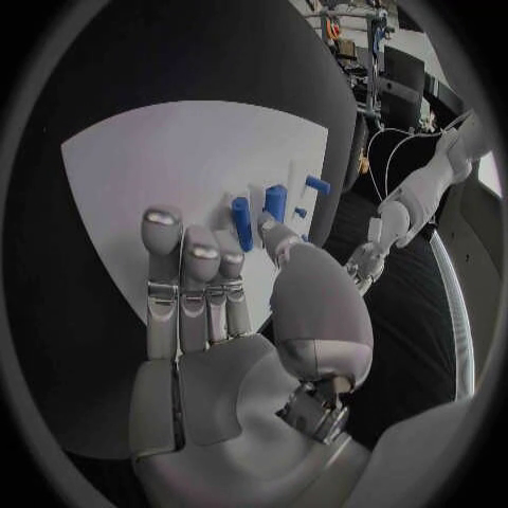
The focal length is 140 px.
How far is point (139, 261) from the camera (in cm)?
8.9
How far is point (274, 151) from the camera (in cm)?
14.6
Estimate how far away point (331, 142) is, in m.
0.27
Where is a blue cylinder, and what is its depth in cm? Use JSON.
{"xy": [275, 196], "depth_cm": 13.7}
